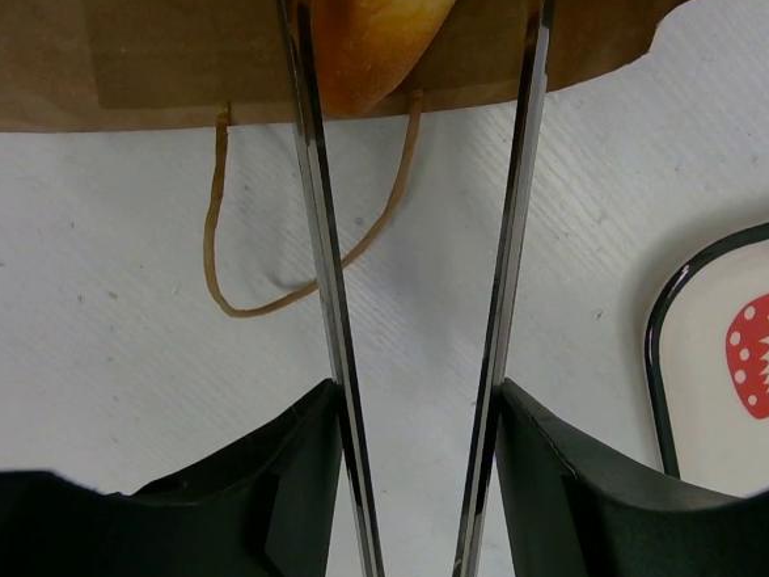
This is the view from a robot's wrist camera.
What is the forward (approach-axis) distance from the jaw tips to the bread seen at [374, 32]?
Close to 2.9 inches.
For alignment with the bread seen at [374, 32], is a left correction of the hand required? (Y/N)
Y
